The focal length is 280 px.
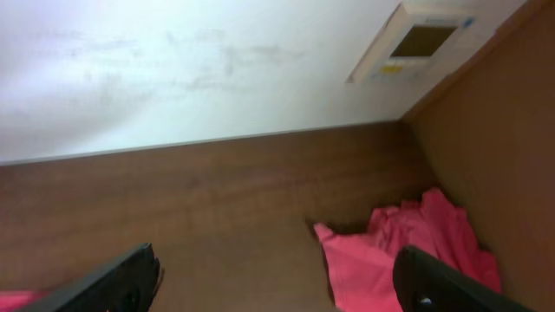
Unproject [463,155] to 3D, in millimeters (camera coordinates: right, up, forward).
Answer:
(347, -1, 514)

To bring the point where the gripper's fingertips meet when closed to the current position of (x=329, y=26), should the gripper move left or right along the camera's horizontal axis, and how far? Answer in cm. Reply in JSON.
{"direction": "right", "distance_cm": 6.2}

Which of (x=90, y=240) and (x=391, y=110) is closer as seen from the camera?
(x=90, y=240)

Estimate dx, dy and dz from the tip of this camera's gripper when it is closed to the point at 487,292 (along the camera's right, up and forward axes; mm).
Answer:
(47, 4, -33)

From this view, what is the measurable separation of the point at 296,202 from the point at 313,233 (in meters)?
0.055

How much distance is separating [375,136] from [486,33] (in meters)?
0.241

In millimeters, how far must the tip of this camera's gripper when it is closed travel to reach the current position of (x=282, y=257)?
330

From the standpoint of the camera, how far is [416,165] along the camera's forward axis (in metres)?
0.566

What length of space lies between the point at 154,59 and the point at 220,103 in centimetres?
11.2

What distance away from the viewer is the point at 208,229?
0.396m

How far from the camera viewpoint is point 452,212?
491mm

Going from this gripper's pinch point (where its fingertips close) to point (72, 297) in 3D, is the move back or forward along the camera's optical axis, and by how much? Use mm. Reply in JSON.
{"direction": "back", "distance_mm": 37}

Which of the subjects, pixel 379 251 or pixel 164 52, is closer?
pixel 164 52

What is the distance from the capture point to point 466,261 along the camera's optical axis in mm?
459

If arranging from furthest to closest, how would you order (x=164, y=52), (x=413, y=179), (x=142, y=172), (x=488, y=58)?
(x=413, y=179) → (x=488, y=58) → (x=142, y=172) → (x=164, y=52)

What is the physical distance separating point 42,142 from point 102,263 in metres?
0.170

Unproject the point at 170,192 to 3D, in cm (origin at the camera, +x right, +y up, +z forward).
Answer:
(-15.1, -5.5, 40.6)

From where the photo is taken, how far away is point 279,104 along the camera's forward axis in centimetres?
42.8

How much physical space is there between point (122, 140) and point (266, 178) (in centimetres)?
21.9

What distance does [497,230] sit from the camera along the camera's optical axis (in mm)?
475

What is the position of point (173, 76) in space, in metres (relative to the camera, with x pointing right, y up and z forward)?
(-0.114, 0.089, 0.317)

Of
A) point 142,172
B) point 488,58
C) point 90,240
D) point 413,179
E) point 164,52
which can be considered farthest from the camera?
point 413,179

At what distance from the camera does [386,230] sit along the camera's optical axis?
450mm

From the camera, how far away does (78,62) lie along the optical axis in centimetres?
26.7

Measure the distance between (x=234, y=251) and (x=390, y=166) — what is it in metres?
0.340

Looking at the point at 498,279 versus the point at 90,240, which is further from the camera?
the point at 498,279

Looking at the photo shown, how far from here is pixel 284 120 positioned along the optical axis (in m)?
0.478
